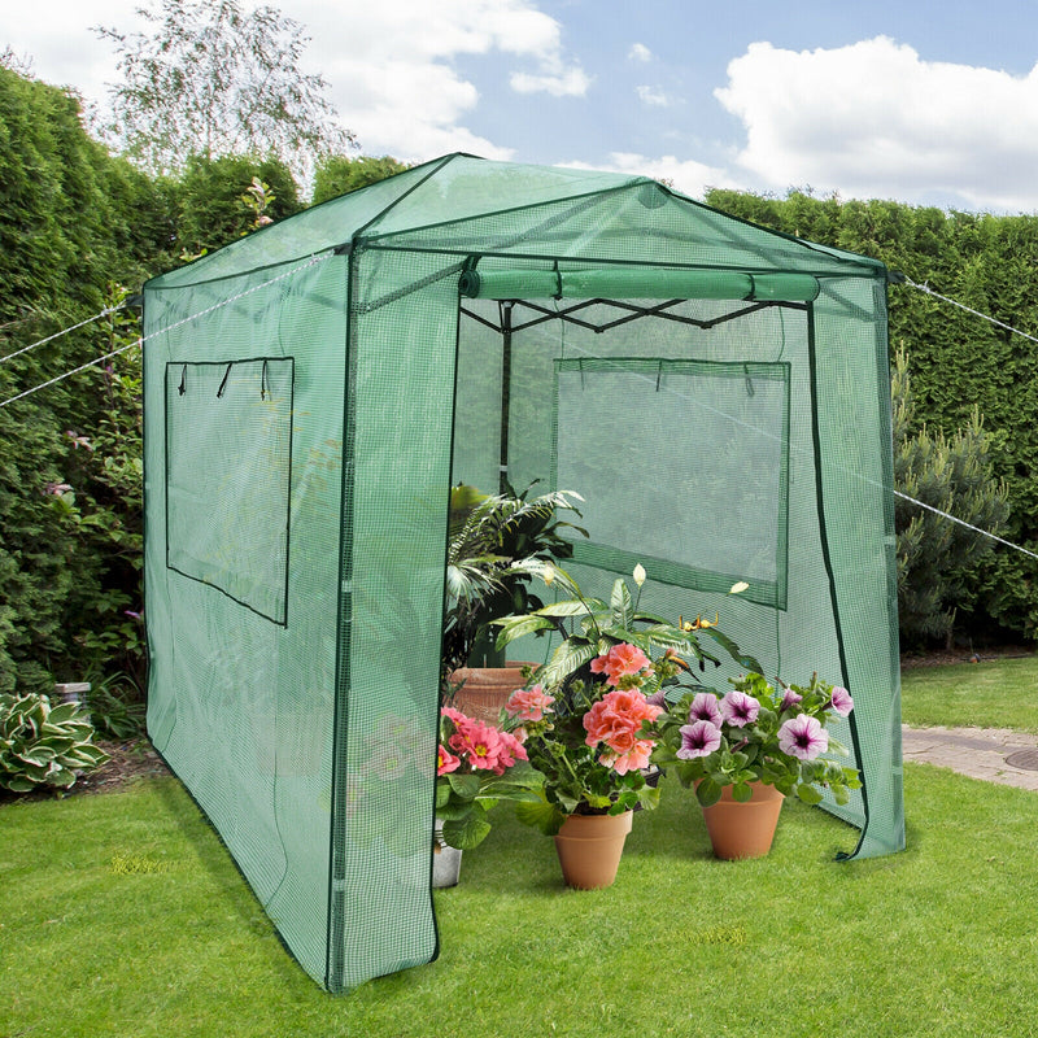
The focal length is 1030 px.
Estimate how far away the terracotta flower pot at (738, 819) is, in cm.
319.9
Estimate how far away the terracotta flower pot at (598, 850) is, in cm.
297.1
